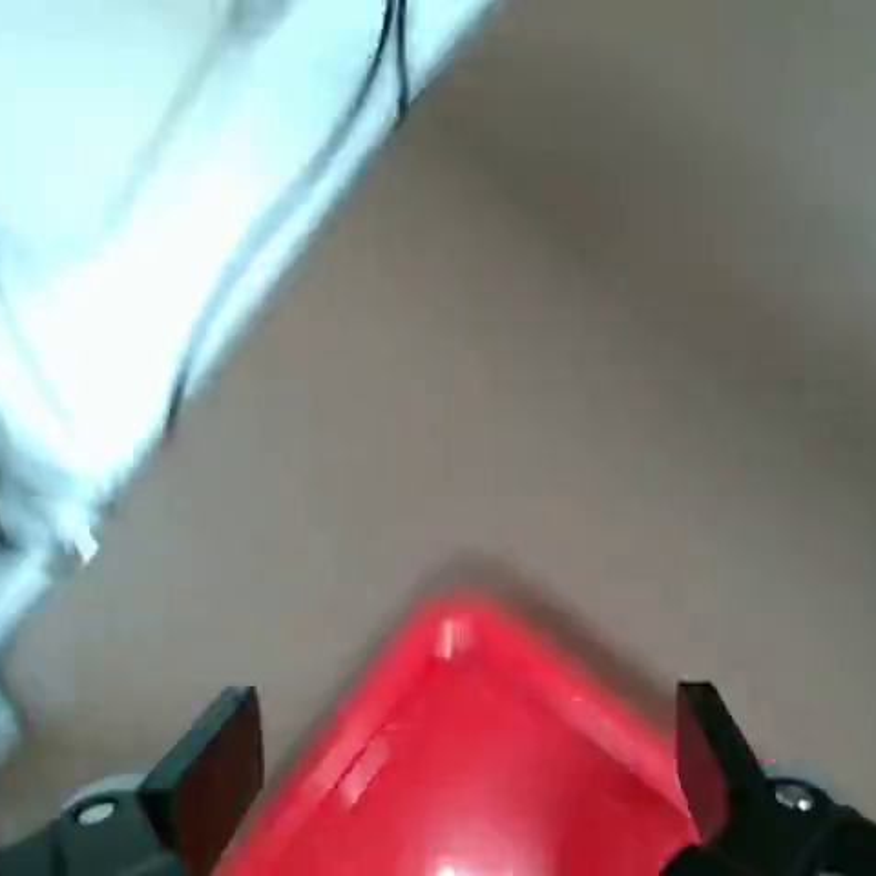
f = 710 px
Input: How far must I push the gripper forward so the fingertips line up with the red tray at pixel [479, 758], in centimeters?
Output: About 22 centimetres, forward only.
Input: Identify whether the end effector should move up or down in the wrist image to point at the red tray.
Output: Looks like down.
